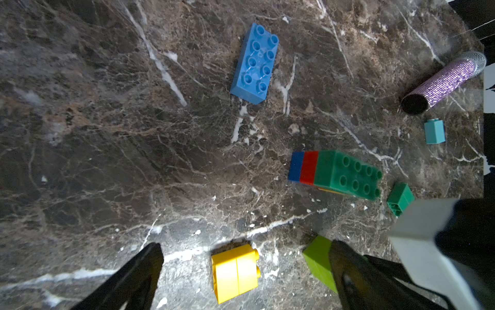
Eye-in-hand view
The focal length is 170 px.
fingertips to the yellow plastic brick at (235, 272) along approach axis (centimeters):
2.9
